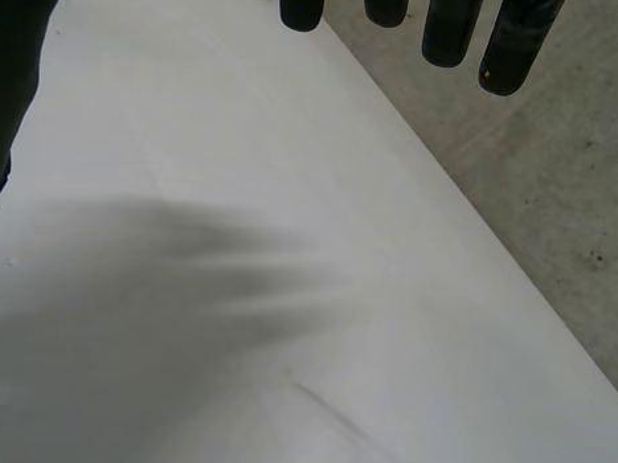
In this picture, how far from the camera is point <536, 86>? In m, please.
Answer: 0.663 m.
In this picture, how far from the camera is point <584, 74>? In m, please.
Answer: 0.632 m.
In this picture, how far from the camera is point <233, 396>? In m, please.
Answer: 0.193 m.
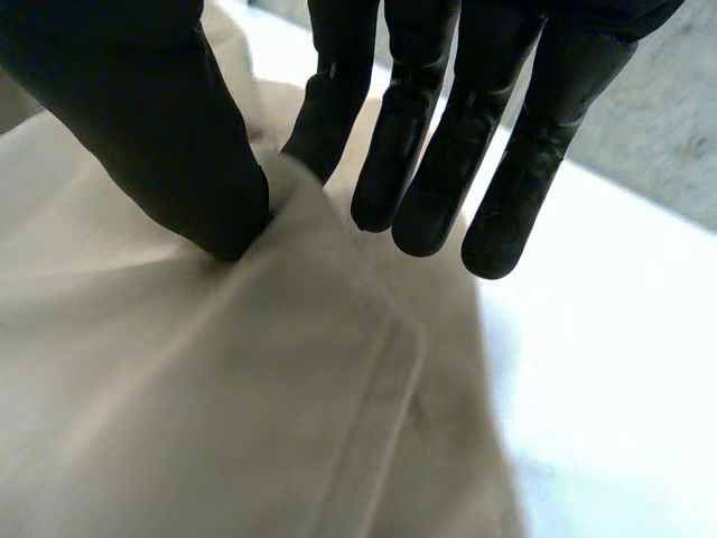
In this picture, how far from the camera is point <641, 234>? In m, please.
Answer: 0.374 m.
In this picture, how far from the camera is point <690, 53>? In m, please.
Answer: 0.464 m.
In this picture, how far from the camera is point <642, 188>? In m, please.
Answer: 0.521 m.
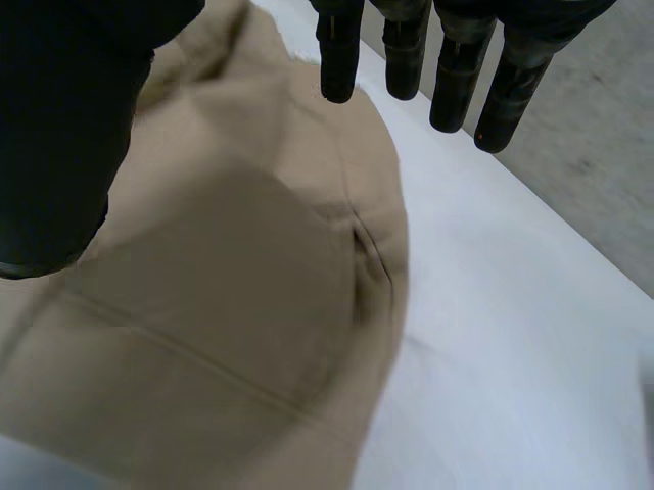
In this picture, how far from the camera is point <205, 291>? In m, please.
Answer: 0.196 m.
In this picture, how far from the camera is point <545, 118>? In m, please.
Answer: 0.607 m.
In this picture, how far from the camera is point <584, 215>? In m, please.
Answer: 0.600 m.
